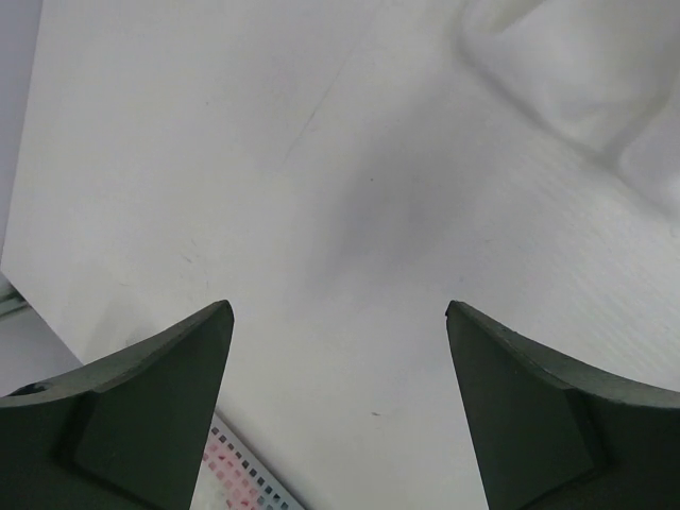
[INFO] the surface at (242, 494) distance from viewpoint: 36.2 cm.
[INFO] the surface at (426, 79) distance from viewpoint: 22.8 cm.
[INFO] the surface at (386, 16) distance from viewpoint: 22.6 cm.
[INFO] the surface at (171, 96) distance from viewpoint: 31.3 cm.
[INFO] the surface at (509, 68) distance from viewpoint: 20.8 cm.
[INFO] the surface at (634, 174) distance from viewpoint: 19.9 cm.
